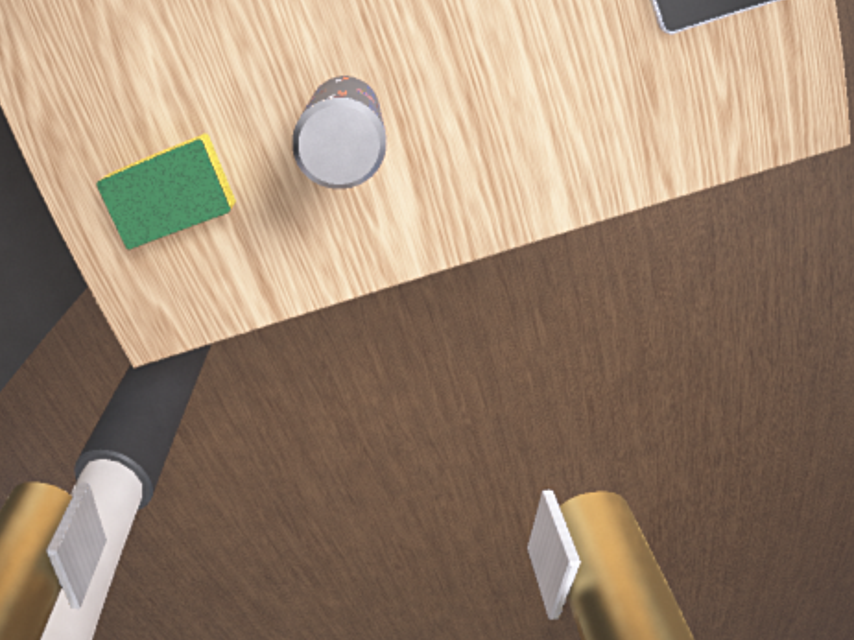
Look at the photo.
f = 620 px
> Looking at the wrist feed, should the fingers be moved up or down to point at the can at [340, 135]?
up
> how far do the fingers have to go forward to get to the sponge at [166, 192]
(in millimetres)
roughly 386 millimeters
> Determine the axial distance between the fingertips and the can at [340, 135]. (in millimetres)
roughly 274 millimeters
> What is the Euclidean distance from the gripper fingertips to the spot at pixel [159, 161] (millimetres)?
roughly 409 millimeters
